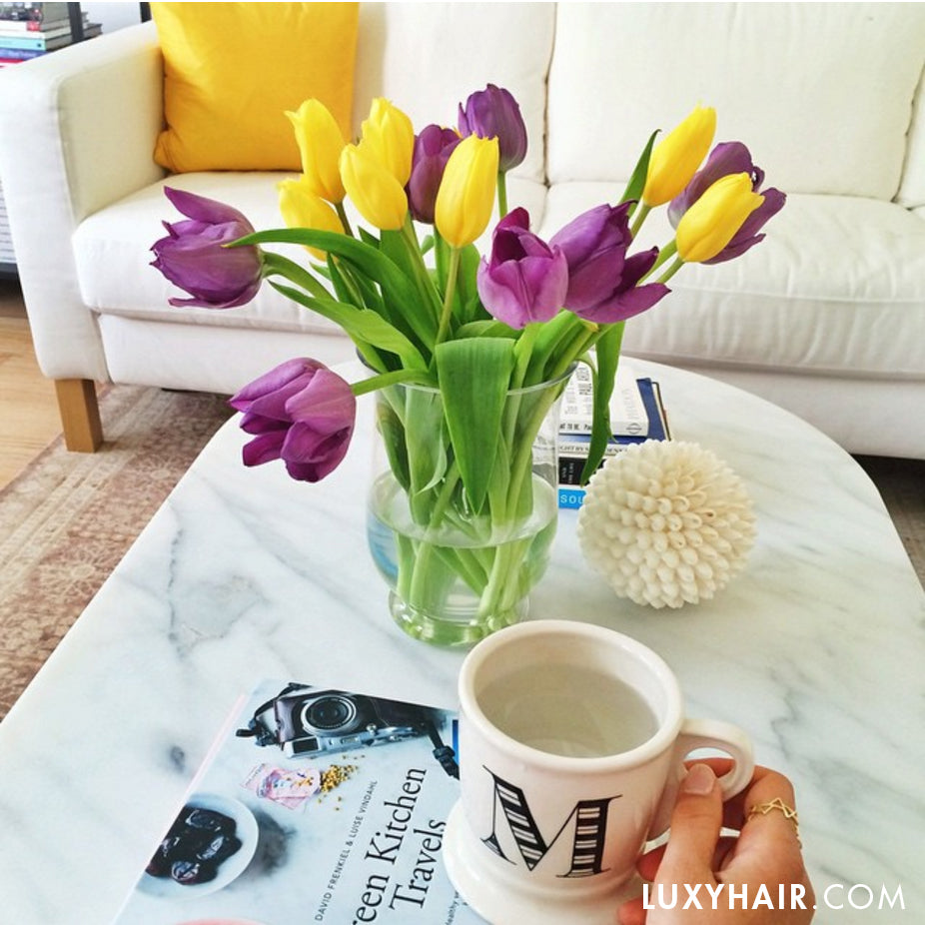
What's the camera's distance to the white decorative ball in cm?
Approximately 121 centimetres.
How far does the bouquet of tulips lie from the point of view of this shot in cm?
Approximately 108 centimetres.
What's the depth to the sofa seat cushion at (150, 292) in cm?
Approximately 223 centimetres.
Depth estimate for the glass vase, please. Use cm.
Approximately 113 centimetres.
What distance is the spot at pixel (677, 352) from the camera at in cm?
Approximately 217 centimetres.
